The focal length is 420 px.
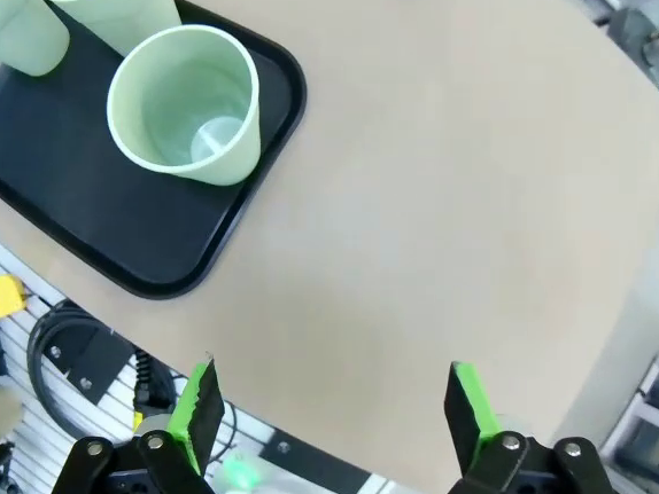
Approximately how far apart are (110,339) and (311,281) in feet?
0.99

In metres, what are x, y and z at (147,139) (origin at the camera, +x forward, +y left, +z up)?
(0.254, 0.122, 0.073)

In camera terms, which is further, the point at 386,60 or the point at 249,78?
the point at 386,60

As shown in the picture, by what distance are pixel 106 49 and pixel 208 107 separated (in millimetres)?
153

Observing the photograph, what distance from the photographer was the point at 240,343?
1.211ft

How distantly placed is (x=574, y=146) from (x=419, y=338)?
0.896ft

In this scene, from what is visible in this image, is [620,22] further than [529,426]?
Yes

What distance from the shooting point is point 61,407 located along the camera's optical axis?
493 millimetres

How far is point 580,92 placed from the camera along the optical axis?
395 mm

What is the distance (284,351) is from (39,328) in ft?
1.22

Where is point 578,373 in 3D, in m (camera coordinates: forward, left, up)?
(0.406, -0.288, -0.144)

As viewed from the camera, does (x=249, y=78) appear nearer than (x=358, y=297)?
Yes

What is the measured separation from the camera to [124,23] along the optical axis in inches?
10.00

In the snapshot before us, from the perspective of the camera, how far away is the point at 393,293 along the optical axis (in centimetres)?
38.1

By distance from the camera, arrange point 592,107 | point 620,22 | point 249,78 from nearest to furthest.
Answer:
point 249,78, point 592,107, point 620,22

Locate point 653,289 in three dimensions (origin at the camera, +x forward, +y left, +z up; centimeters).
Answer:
(143.1, -143.3, -17.5)

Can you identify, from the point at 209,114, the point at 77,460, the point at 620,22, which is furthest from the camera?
the point at 620,22

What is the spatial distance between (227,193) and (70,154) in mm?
170

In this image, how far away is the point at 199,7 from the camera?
0.34 metres

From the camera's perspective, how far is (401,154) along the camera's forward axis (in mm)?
377

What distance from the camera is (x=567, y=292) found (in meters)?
0.40

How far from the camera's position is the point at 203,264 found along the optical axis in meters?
0.35

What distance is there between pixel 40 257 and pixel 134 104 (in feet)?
0.75
